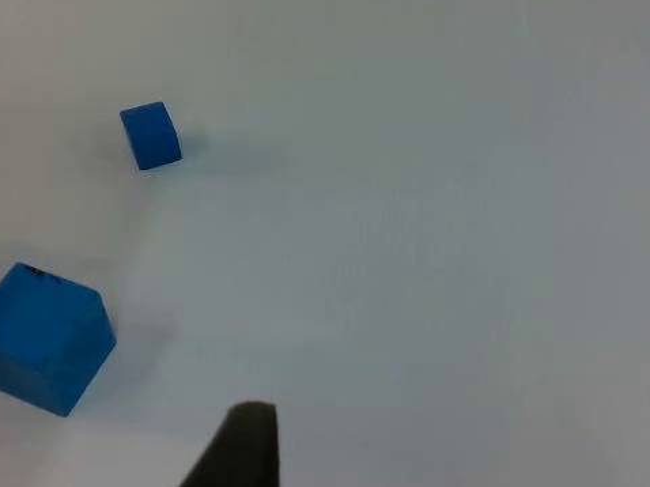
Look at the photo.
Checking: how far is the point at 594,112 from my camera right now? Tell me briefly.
About 0.565 m from the camera.
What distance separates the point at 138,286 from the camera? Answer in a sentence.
It's about 0.474 m away.
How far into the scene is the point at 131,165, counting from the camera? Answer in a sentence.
Its depth is about 0.534 m.
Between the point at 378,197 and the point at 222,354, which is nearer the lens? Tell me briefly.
Should be the point at 222,354.
